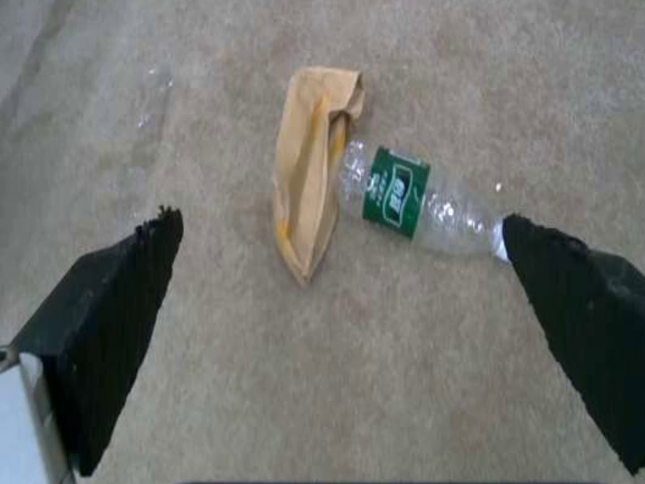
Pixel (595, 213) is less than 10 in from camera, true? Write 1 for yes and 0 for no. 0
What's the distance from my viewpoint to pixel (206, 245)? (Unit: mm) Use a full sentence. Pixel (206, 245) sits 485 mm from the camera.
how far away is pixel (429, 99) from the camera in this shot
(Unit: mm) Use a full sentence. The camera is separated from pixel (429, 99) by 482 mm.
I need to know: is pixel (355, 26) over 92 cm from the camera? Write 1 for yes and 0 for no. 0
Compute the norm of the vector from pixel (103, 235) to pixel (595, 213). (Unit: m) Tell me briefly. Straight-line distance, pixel (103, 235) to pixel (595, 213): 0.581 m.
